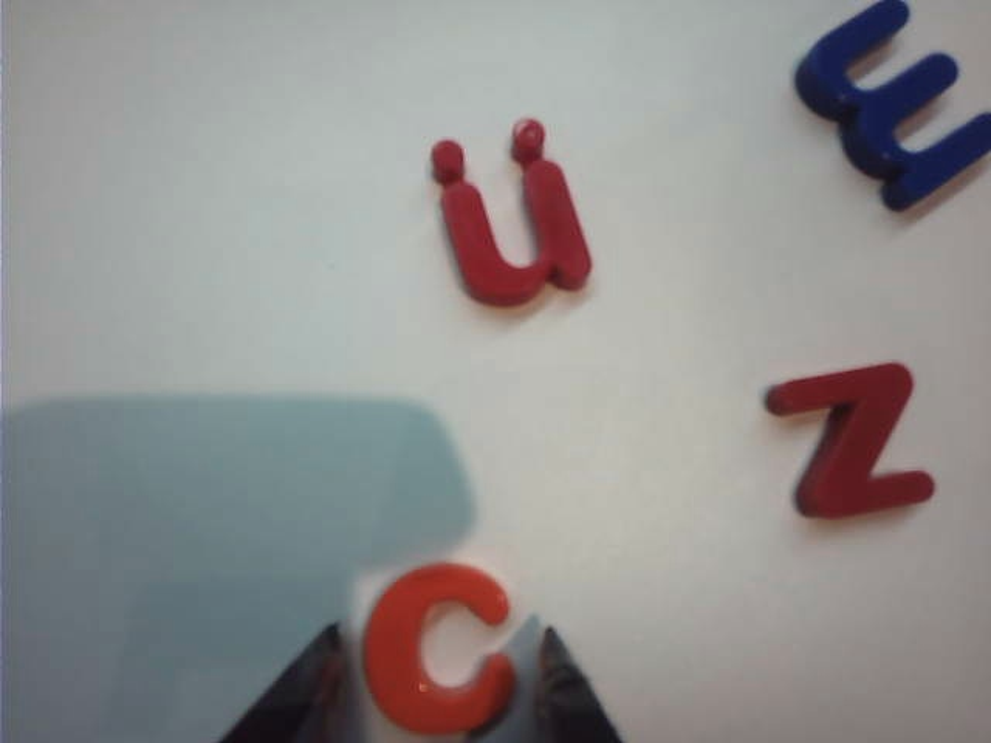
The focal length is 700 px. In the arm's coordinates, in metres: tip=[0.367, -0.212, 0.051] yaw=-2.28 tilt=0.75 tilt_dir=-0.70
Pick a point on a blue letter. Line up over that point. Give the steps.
Blue letter: at (897, 110)
Spot straight below the gripper: (448, 641)
Offset right in the picture ≈ 0.073 m
Offset up in the picture ≈ 0.088 m
Picture right, in the arm's axes = (cos(yaw), sin(yaw)) = (cos(-2.28), sin(-2.28)) = (-0.651, -0.759)
Picture up, in the arm's axes = (-sin(yaw), cos(yaw)) = (0.759, -0.651)
Move = offset right · picture right + offset up · picture up = 0.073 · (-0.651, -0.759) + 0.088 · (0.759, -0.651) = (0.019, -0.113) m
Target = tip + move = (0.367, -0.212) + (0.019, -0.113) = (0.386, -0.325) m
Length of the move = √(0.019² + (-0.113)²) = 0.115 m
Already lined up (within 0.02 m)? 0.115 ≥ 0.02, so no
